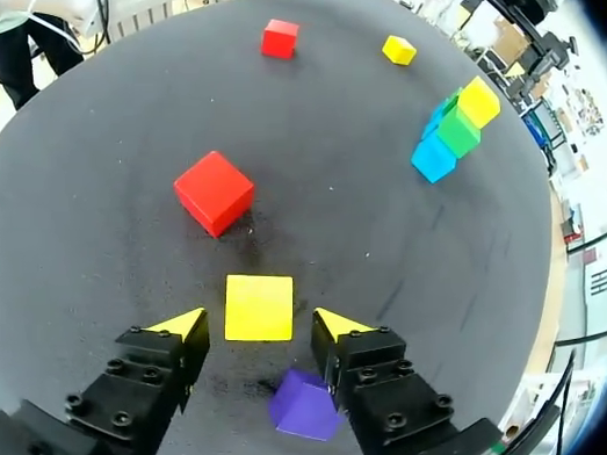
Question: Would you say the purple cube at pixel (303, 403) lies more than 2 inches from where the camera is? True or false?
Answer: true

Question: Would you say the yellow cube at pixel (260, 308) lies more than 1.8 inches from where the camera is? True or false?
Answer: true

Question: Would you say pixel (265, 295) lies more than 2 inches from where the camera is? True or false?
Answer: true

